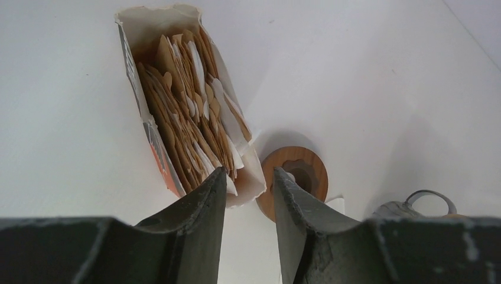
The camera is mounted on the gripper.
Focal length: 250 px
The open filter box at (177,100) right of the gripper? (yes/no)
No
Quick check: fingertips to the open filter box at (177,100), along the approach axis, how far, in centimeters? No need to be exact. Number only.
6
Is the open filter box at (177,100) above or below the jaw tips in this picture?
Above
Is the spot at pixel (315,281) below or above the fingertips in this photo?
Below
